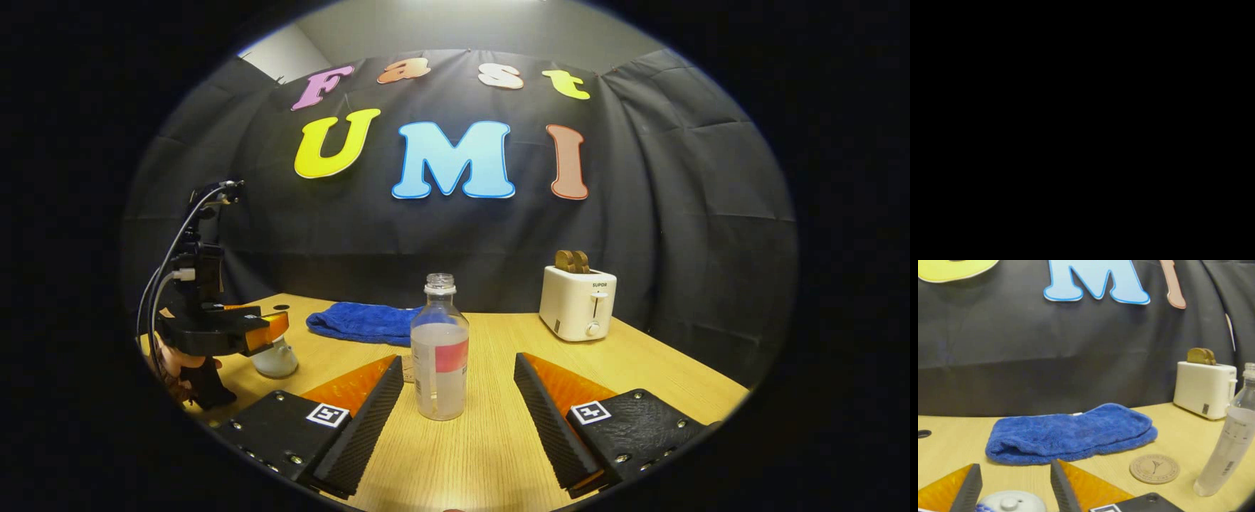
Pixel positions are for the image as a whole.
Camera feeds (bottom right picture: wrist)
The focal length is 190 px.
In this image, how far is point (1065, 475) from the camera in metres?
0.124

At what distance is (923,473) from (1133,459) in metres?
0.389

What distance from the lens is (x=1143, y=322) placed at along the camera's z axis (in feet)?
2.095

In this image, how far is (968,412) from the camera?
49.0 centimetres

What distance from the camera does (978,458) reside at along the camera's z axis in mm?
299

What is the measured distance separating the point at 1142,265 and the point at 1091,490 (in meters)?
0.836

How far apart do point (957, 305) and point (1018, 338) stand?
219 millimetres

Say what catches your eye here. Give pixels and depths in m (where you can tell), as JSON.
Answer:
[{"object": "folded blue towel", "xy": [1072, 438], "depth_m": 0.372}, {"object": "round cork coaster", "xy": [1154, 469], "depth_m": 0.300}, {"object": "water bottle", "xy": [1230, 434]}]

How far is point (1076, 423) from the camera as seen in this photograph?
43.2cm

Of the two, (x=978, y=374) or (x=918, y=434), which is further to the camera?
(x=978, y=374)

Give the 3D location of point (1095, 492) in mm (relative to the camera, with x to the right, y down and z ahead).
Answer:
(13, 72, 101)

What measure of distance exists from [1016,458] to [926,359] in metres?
0.420

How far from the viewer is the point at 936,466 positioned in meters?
0.236

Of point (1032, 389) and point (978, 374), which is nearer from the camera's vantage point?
point (978, 374)

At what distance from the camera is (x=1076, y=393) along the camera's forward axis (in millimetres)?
601

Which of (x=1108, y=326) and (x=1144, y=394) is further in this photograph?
(x=1144, y=394)

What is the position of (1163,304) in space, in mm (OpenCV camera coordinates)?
(348, -349, 667)

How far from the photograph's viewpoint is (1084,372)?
0.593m
